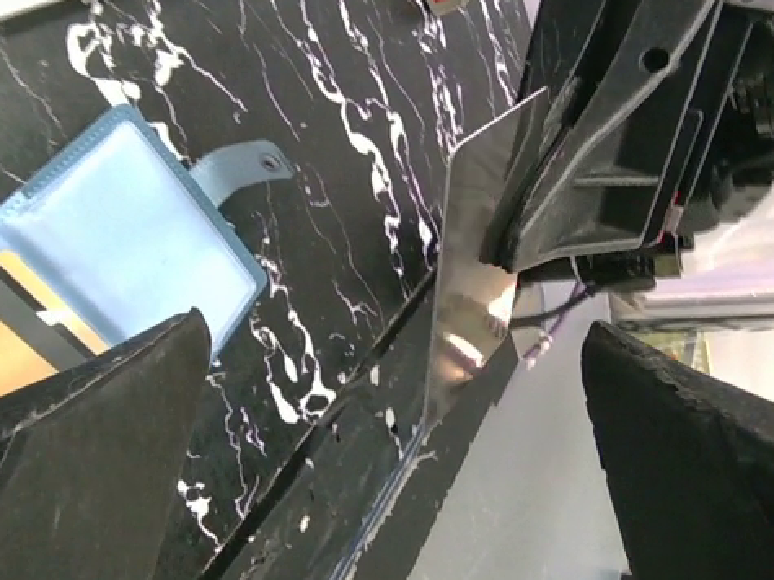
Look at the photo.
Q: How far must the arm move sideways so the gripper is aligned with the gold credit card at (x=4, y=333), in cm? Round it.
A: left by 12
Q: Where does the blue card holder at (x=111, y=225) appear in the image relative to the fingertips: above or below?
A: above
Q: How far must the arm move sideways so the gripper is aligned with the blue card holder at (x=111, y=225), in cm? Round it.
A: left by 11
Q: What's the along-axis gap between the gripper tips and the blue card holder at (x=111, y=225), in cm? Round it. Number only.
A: 8
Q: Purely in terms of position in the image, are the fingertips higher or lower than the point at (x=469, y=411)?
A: higher
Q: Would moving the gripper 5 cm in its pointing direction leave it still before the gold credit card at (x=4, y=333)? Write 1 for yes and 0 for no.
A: 0
